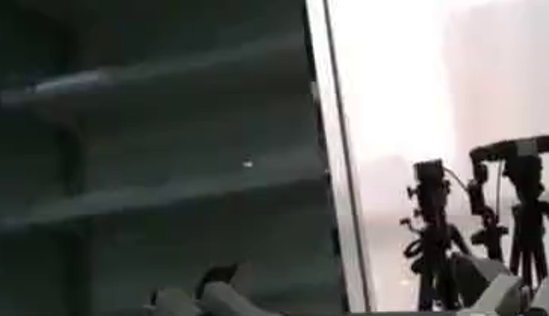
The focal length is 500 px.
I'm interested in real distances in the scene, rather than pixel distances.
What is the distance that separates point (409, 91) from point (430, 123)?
0.444ft

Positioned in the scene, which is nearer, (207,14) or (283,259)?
(283,259)

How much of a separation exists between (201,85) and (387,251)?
0.783 metres

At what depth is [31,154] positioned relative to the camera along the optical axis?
64.09 inches

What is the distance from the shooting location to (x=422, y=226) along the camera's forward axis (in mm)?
1315

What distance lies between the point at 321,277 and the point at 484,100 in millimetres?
832

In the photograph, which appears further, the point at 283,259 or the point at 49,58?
the point at 49,58

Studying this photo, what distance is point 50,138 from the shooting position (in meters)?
1.740

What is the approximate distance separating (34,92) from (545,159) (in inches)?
57.75

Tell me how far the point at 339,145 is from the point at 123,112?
0.861 m

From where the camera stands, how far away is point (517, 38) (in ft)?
5.497

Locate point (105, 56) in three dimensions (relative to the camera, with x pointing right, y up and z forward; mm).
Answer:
(-587, 355, 1861)

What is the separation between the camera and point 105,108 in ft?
5.495

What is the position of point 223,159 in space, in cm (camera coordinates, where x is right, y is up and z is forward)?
(-16.4, -0.6, 170.3)

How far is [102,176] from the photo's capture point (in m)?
1.798

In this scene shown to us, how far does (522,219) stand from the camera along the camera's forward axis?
1.255 metres

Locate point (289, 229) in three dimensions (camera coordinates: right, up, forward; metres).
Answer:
(0.052, -0.225, 1.594)

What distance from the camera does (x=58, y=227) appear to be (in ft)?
5.530

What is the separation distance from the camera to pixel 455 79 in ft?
5.600

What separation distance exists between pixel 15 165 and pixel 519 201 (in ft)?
4.712
